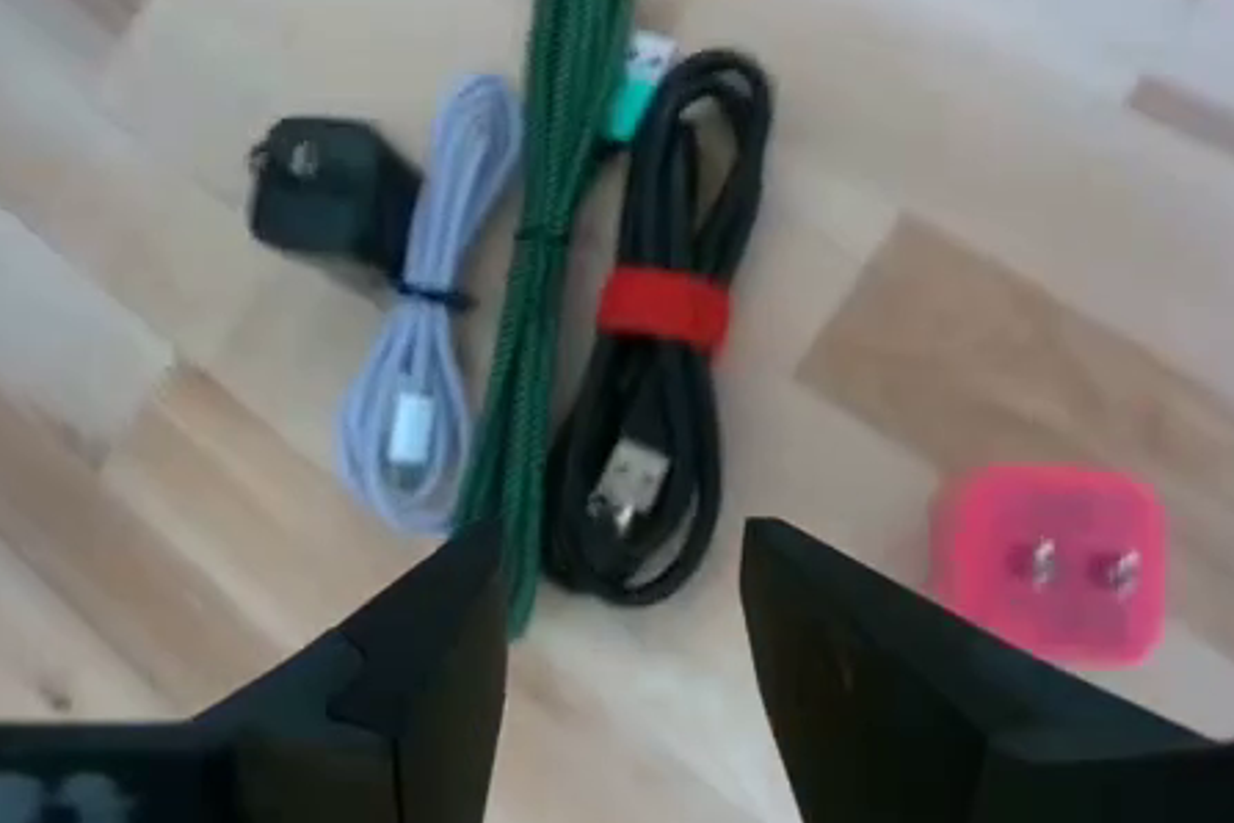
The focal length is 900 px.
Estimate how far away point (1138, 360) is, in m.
0.19
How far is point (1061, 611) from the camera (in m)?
0.15
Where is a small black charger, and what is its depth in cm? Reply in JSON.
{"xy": [324, 186], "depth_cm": 20.6}
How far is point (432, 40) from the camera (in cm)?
24.7
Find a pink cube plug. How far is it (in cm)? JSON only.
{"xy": [1050, 562], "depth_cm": 15.4}
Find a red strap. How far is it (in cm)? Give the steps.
Location: (652, 310)
Endpoints: (603, 292), (727, 319)
Apparent size = sqrt((727 - 603)^2 + (319 - 292)^2) = 127 px
Actual size: about 2.8 cm
Distance from the camera = focal length * actual size / apparent size = 900 * 2.8 / 127 = 19.8 cm
